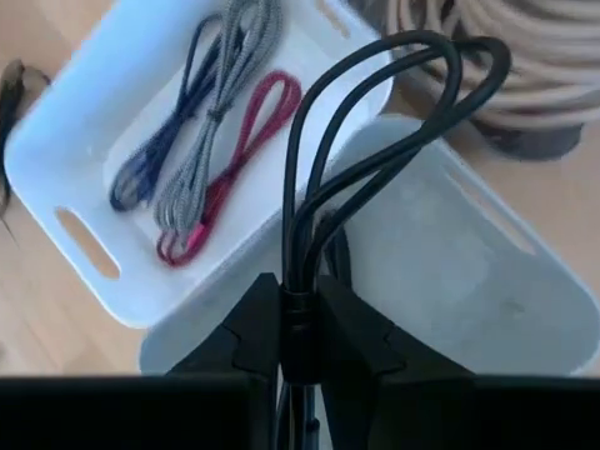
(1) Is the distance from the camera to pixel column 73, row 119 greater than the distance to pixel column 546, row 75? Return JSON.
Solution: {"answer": true}
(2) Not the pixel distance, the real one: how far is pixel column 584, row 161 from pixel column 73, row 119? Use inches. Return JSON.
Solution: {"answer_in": 12.1}
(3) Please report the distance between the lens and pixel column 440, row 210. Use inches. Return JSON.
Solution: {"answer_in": 10.2}
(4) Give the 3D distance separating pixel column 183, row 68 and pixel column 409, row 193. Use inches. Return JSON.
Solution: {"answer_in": 6.9}
